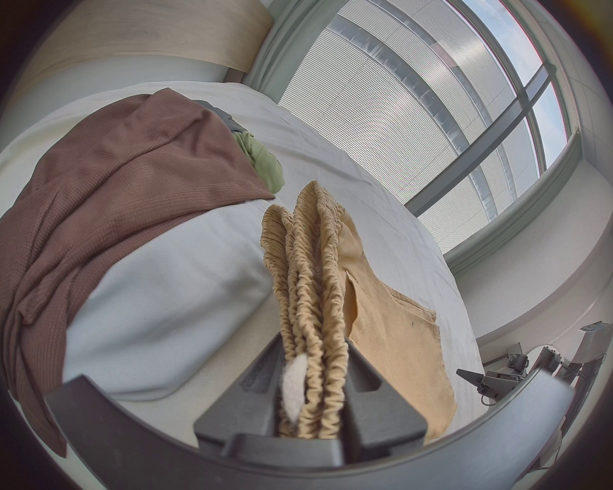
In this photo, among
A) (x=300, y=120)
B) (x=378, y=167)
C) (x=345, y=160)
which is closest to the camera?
(x=345, y=160)

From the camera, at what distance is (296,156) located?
0.406 meters

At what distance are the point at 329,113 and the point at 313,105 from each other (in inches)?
4.63

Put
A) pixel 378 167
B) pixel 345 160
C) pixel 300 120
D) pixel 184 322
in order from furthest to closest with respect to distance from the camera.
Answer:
pixel 378 167 → pixel 300 120 → pixel 345 160 → pixel 184 322

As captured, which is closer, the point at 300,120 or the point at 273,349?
the point at 273,349

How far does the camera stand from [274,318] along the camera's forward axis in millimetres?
155

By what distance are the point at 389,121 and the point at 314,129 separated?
0.518m

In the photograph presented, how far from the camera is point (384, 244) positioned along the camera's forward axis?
414mm

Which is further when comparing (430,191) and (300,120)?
(430,191)

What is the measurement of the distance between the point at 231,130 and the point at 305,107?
0.993 metres

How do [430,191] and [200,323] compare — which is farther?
[430,191]

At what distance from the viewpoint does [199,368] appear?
94 mm

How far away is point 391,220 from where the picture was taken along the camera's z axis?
1.955ft

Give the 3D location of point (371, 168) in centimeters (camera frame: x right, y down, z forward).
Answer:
(48.5, -59.0, 113.7)

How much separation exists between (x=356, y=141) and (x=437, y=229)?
112.1 cm

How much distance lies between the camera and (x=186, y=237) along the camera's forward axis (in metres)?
0.106

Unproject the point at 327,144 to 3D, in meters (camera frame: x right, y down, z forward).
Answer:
(0.104, -0.526, 0.776)

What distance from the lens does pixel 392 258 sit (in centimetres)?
39.8

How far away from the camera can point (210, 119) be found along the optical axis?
0.164m

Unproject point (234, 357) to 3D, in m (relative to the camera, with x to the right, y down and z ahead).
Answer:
(-0.060, 0.092, 0.115)

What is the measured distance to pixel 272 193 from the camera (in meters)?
0.232

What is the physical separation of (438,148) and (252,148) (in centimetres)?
144.6

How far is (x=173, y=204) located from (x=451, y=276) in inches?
56.73
